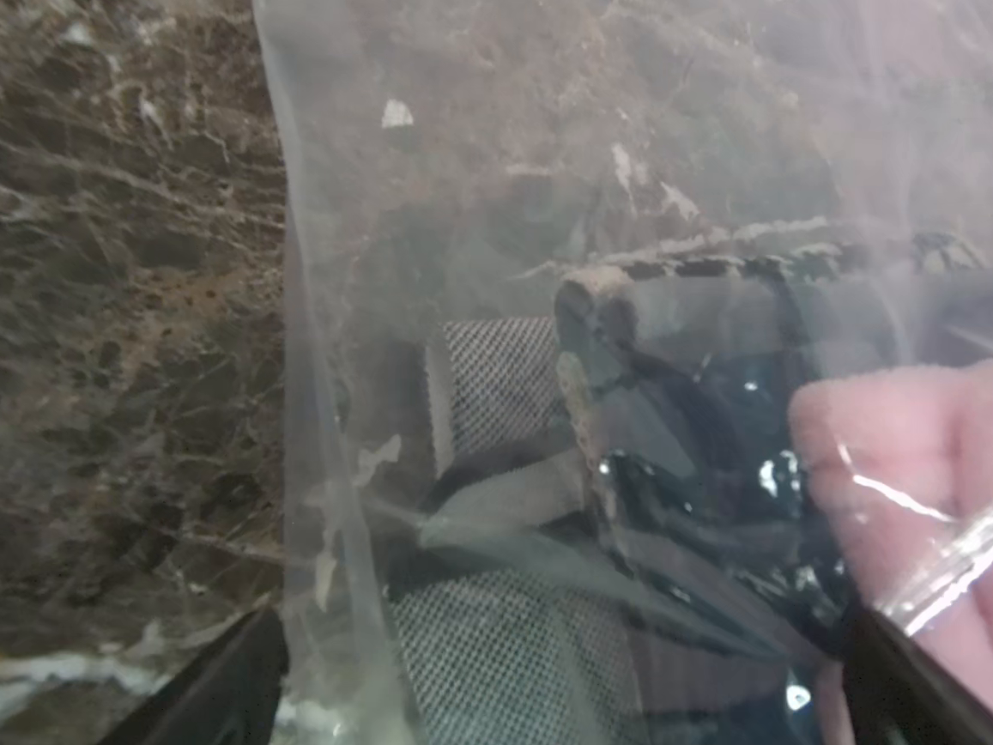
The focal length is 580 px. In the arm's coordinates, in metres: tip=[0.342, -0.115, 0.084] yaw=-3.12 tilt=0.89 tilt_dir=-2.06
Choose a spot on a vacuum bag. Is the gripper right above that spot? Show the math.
Vacuum bag: pixel (649, 26)
Spot straight below the gripper: (419, 582)
Gap right in the image ≈ 0.081 m
Gap up in the image ≈ 0.197 m
Image right, in the arm's axes = (cos(yaw), sin(yaw)) = (cos(-3.12), sin(-3.12)) = (-1.000, -0.022)
Image up, in the arm's axes = (-sin(yaw), cos(yaw)) = (0.022, -1.000)
Move = gap right × image right + gap up × image up = 0.081 × (-1.000, -0.022) + 0.197 × (0.022, -1.000) = (-0.077, -0.199) m
Target = tip + move = (0.342, -0.115) + (-0.077, -0.199) = (0.265, -0.314) m
Distance to move = √((-0.077)² + (-0.199)²) = 0.213 m
Lined up (within 0.02 m)? 0.213 ≥ 0.02, so no
